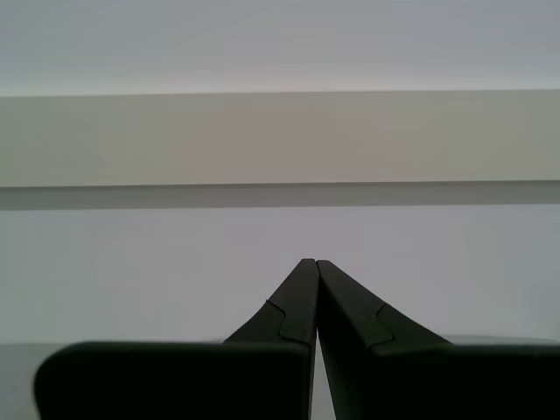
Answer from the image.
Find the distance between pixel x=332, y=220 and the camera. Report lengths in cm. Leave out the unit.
52.0
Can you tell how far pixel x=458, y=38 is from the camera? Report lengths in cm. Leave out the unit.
41.7
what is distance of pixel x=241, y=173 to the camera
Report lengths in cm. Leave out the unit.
46.8
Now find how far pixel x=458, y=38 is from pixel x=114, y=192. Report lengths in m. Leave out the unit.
0.520
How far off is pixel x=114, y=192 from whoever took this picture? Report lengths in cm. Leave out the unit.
51.5
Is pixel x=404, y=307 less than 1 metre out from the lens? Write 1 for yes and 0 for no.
1
